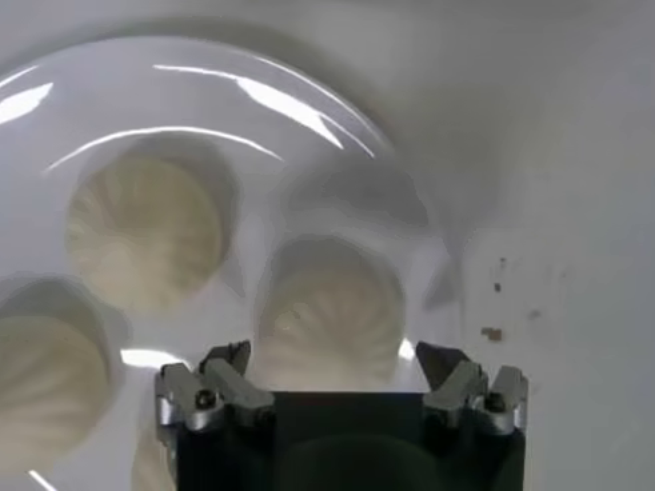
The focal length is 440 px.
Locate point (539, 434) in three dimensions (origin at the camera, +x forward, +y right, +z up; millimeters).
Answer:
(282, 136, -121)

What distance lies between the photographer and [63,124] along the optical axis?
22.2 centimetres

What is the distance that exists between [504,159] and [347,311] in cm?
13.7

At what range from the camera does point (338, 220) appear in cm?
25.5

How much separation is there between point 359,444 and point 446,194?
0.178 metres

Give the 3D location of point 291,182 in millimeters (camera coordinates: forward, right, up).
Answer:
(249, -21, 36)

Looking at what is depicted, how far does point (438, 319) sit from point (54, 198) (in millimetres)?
226

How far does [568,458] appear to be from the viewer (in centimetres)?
28.4

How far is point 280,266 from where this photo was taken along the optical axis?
25.3cm

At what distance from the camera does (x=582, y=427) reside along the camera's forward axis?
0.285 meters

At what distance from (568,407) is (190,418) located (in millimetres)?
253

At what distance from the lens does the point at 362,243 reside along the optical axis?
0.258m

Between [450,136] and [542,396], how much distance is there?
176 mm

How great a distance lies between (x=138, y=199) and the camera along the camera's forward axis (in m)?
0.205

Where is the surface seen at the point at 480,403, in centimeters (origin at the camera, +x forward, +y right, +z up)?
(15.2, 5.3, -5.5)

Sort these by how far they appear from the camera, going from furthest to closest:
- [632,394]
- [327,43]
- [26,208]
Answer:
[632,394] → [327,43] → [26,208]

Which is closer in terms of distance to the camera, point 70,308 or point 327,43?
point 70,308

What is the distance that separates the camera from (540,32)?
27.6 centimetres

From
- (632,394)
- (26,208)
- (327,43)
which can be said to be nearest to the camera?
(26,208)

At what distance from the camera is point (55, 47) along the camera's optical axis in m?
0.236

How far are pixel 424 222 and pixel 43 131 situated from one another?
0.211m

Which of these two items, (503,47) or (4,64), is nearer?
(4,64)

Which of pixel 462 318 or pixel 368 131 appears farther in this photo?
pixel 462 318
